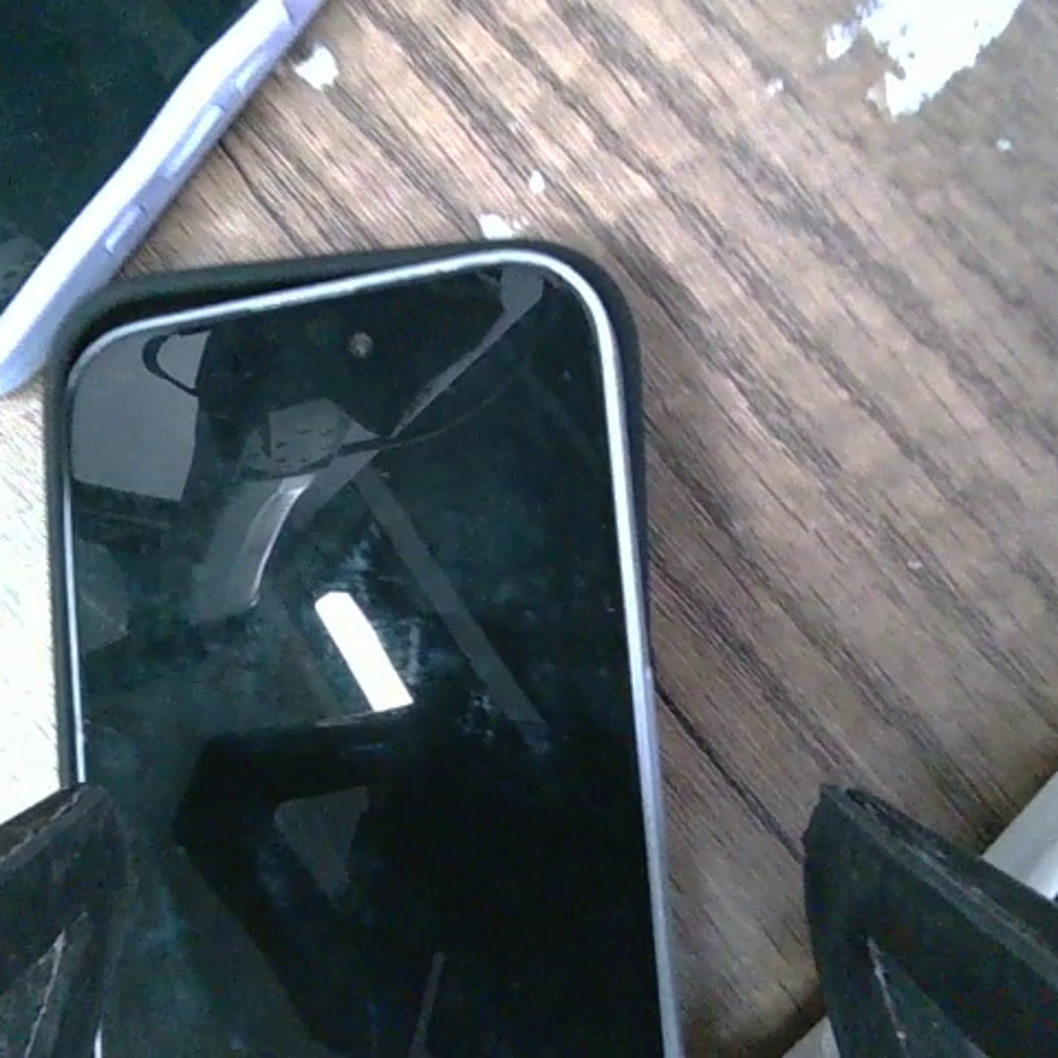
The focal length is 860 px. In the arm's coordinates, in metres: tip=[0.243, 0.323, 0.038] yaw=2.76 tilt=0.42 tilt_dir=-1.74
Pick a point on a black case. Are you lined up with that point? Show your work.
Black case: at (155, 296)
Where the gripper would land: (470, 820)
Gap right in the image ≈ -0.039 m
Gap up in the image ≈ 0.063 m
Image right, in the arm's axes = (cos(yaw), sin(yaw)) = (cos(2.76), sin(2.76)) = (-0.928, 0.372)
Image up, in the arm's axes = (-sin(yaw), cos(yaw)) = (-0.372, -0.928)
Move = gap right × image right + gap up × image up = -0.039 × (-0.928, 0.372) + 0.063 × (-0.372, -0.928) = (0.013, -0.073) m
New position = tip + move = (0.243, 0.323) + (0.013, -0.073) = (0.256, 0.250) m
Length of the move = √(0.013² + (-0.073)²) = 0.074 m
Lined up (within 0.02 m)? 0.074 ≥ 0.02, so no
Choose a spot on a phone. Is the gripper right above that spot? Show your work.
Phone: at (347, 483)
Where the gripper would land: (470, 820)
Gap right in the image ≈ -0.015 m
Gap up in the image ≈ 0.039 m
Image right, in the arm's axes = (cos(yaw), sin(yaw)) = (cos(2.76), sin(2.76)) = (-0.928, 0.372)
Image up, in the arm's axes = (-sin(yaw), cos(yaw)) = (-0.372, -0.928)
Move = gap right × image right + gap up × image up = -0.015 × (-0.928, 0.372) + 0.039 × (-0.372, -0.928) = (-0.001, -0.042) m
New position = tip + move = (0.243, 0.323) + (-0.001, -0.042) = (0.242, 0.281) m
Length of the move = √((-0.001)² + (-0.042)²) = 0.042 m
Lined up (within 0.02 m)? 0.042 ≥ 0.02, so no
